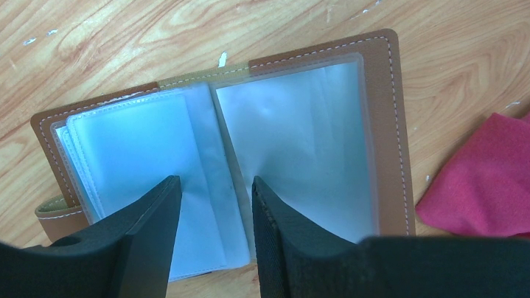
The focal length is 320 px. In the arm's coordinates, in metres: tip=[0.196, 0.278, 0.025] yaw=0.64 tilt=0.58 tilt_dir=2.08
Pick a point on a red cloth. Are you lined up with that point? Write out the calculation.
Red cloth: at (481, 200)
Where the gripper would land: (213, 183)
Offset right in the picture ≈ 0.124 m
Offset up in the picture ≈ -0.006 m
Picture right, in the arm's axes = (cos(yaw), sin(yaw)) = (cos(0.64), sin(0.64)) = (0.802, 0.597)
Picture up, in the arm's axes = (-sin(yaw), cos(yaw)) = (-0.597, 0.802)
Move = offset right × picture right + offset up × picture up = 0.124 × (0.802, 0.597) + (-0.006) × (-0.597, 0.802) = (0.103, 0.069) m
New position = tip + move = (0.196, 0.278) + (0.103, 0.069) = (0.299, 0.347) m
Distance to move = √(0.103² + 0.069²) = 0.124 m
Lined up (within 0.02 m)? 0.124 ≥ 0.02, so no
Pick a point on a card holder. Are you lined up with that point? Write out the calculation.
Card holder: at (287, 117)
Where the gripper would land: (213, 183)
Offset right in the picture ≈ 0.033 m
Offset up in the picture ≈ 0.031 m
Picture right, in the arm's axes = (cos(yaw), sin(yaw)) = (cos(0.64), sin(0.64)) = (0.802, 0.597)
Picture up, in the arm's axes = (-sin(yaw), cos(yaw)) = (-0.597, 0.802)
Move = offset right × picture right + offset up × picture up = 0.033 × (0.802, 0.597) + 0.031 × (-0.597, 0.802) = (0.008, 0.045) m
New position = tip + move = (0.196, 0.278) + (0.008, 0.045) = (0.204, 0.323) m
Distance to move = √(0.008² + 0.045²) = 0.046 m
Lined up (within 0.02 m)? 0.046 ≥ 0.02, so no
